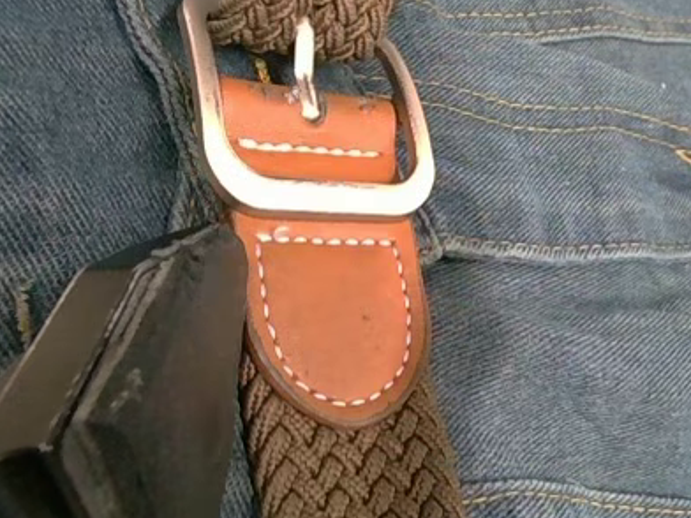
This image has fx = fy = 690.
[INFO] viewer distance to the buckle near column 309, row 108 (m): 0.12
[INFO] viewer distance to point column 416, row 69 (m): 0.16
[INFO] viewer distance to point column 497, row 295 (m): 0.14
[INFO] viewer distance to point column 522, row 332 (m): 0.14
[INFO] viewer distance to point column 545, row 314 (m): 0.15
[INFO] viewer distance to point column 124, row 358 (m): 0.06
